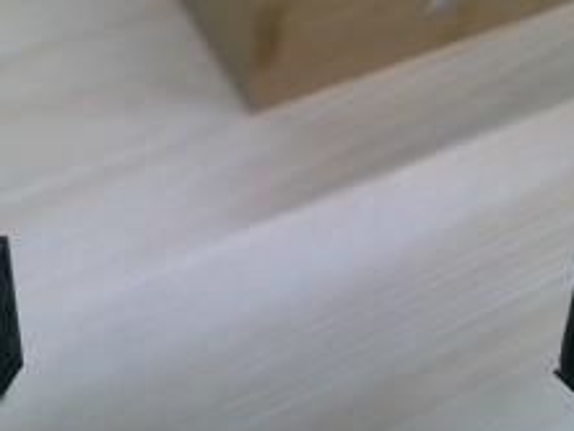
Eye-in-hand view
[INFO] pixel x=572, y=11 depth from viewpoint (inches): 8.3
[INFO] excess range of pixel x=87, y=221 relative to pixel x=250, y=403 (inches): 1.0
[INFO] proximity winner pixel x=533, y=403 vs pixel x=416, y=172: pixel x=533, y=403
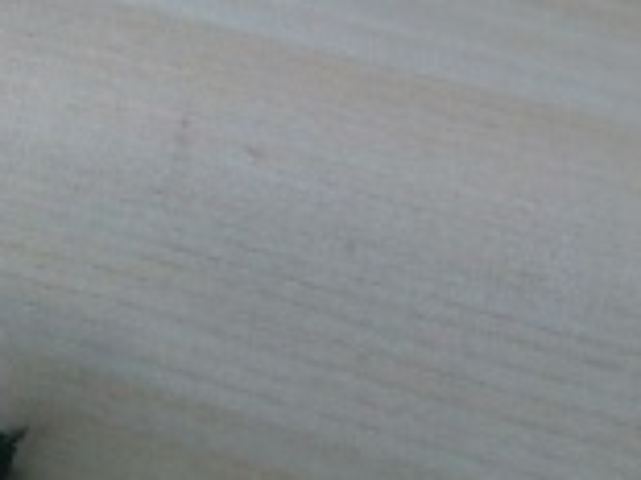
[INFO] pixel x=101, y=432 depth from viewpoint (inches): 4.0
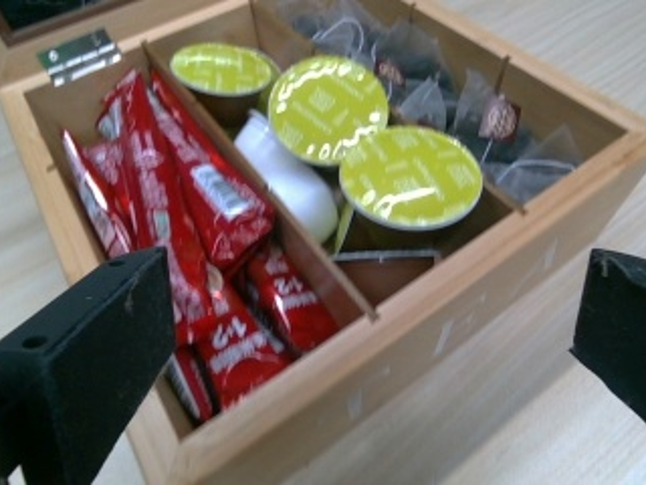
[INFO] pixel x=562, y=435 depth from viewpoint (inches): 7.2
